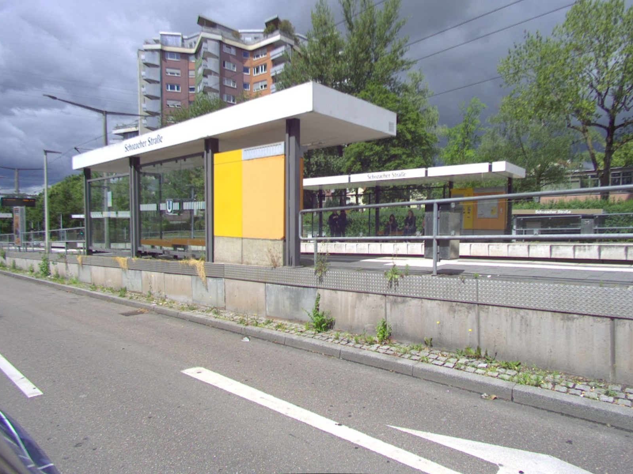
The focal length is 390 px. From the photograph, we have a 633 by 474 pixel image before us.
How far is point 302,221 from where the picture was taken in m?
6.21

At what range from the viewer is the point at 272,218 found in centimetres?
653

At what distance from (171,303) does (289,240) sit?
3.76 meters

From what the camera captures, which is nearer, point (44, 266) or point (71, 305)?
point (71, 305)

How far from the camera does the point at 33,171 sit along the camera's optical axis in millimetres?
48118

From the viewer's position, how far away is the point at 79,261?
12.9 metres

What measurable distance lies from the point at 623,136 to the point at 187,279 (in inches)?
1095

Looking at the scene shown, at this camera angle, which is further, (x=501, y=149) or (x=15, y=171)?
(x=15, y=171)

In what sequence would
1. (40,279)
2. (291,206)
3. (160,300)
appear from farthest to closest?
1. (40,279)
2. (160,300)
3. (291,206)

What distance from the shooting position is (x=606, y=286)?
3445 mm

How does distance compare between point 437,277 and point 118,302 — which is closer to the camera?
point 437,277

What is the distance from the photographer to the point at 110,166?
39.6ft

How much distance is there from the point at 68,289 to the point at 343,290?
33.2 feet

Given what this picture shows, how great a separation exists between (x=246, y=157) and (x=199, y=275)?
8.49 feet

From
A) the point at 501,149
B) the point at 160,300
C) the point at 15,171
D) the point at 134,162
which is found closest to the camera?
the point at 160,300

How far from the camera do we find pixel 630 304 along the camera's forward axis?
3.33 m

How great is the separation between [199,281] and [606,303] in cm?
673

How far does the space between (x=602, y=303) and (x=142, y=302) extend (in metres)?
8.49

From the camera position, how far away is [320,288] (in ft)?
19.1

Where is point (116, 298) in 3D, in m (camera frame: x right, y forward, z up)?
(-4.86, 9.74, -1.45)

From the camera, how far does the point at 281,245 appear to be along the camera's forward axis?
6.42 metres

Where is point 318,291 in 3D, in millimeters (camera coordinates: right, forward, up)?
(32, 5799, -782)

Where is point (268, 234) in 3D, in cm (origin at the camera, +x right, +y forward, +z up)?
(-81, 663, 4)
